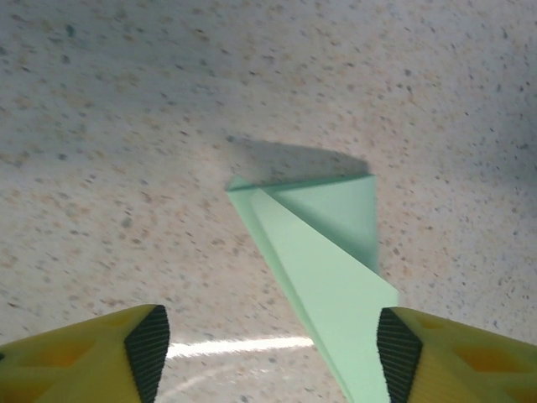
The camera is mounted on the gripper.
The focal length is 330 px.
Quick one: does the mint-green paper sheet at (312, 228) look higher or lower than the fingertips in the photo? higher
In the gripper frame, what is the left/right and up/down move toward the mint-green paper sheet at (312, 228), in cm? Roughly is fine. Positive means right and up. [2, -2]
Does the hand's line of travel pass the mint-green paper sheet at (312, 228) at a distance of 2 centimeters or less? no
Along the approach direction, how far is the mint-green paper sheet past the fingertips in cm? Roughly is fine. 9
